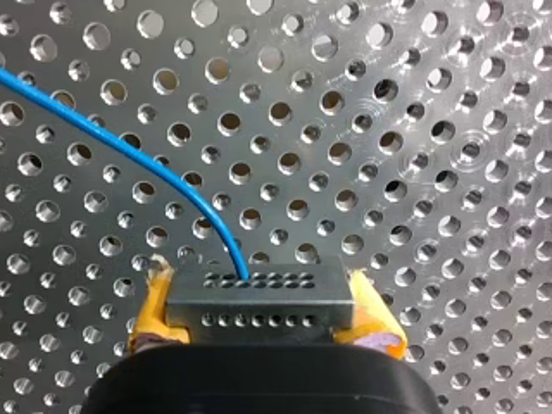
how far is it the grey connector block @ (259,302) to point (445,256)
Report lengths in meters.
0.130 m

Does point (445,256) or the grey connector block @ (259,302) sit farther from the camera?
point (445,256)

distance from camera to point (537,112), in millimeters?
210 mm

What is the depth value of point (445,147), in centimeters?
20.7 cm

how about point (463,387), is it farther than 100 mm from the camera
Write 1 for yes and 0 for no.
1

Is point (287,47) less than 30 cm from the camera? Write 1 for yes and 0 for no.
1

